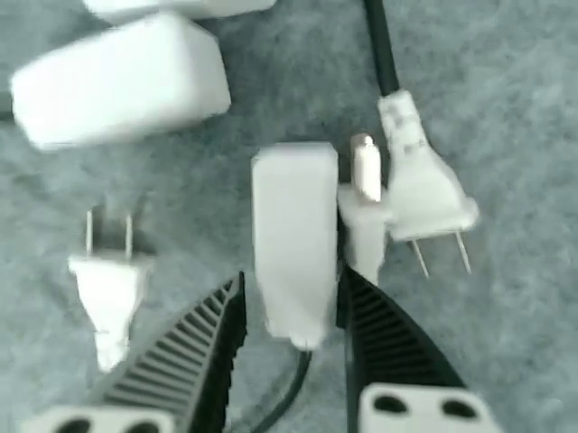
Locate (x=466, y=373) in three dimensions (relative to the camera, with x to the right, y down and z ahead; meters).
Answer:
(0.061, 0.053, 0.139)

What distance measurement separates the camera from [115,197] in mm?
134

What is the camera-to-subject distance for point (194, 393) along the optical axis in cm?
7.9

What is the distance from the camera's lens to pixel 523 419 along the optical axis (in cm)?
14.2

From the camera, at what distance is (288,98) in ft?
0.407

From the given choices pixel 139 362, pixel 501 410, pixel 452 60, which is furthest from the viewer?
pixel 501 410

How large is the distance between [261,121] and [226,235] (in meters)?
0.039

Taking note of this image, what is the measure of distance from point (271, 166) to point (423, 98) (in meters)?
0.055

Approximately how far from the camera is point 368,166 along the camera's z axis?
116 millimetres

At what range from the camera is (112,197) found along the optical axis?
0.438 feet

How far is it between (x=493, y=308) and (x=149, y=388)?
0.109m

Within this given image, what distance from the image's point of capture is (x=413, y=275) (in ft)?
0.437

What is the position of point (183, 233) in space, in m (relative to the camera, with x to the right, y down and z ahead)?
(-0.034, 0.005, 0.135)

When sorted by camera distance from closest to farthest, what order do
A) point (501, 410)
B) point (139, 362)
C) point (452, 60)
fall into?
point (139, 362), point (452, 60), point (501, 410)

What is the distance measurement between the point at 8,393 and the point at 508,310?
181mm

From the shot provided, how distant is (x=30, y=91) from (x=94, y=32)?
1.37 inches

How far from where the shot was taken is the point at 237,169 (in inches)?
5.09

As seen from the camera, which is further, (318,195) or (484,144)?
(484,144)

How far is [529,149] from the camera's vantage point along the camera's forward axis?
12.3cm

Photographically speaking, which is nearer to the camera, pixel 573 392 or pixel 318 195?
pixel 318 195

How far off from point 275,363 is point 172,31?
0.108m

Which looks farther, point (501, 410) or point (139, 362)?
point (501, 410)

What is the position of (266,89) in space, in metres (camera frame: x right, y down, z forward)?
(-0.006, -0.039, 0.124)
